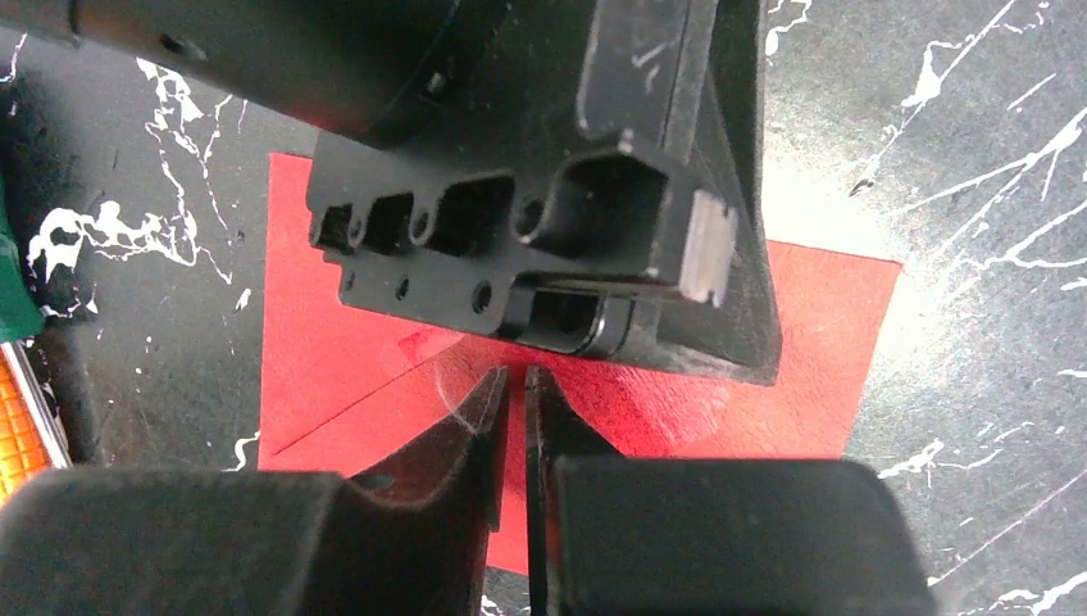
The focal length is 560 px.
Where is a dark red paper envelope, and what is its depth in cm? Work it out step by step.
Position in the image: (372, 372)
Edges: (265, 310), (856, 414)
Span in pixels = √((856 - 265)² + (414 - 310)²) = 600 px
Physical span ≈ 16.5 cm
Depth = focal length · physical span / span in pixels = 560 · 16.5 / 600 = 15.4 cm
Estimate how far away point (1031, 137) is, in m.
0.119
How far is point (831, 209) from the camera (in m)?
0.131
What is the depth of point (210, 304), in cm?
17.0
